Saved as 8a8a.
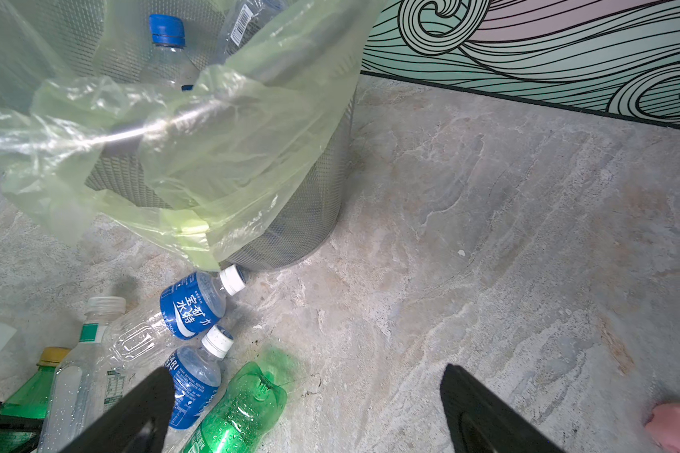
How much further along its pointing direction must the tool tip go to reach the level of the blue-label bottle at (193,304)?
~170 mm
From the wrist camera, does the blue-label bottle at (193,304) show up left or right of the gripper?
left
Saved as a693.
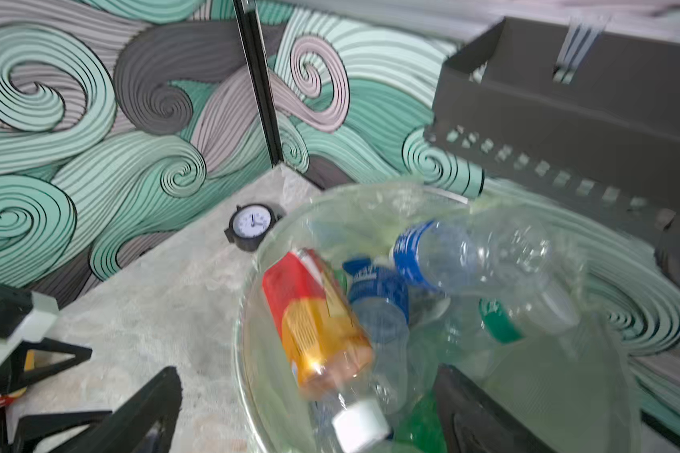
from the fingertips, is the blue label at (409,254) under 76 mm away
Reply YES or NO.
NO
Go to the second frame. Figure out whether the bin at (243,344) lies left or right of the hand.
left
